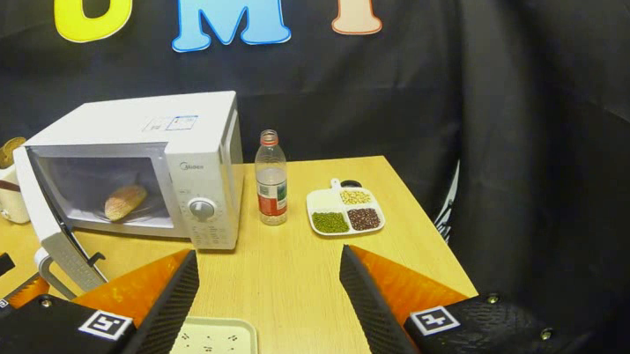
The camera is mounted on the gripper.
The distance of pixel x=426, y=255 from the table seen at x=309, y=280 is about 22.5 cm.
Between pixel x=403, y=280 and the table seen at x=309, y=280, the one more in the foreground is pixel x=403, y=280.
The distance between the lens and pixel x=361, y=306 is 11.9 cm.
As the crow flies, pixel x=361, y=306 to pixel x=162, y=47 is 83.2 cm.
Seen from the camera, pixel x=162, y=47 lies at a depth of 63.0 cm.
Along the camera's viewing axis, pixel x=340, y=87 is 80.7 cm out.
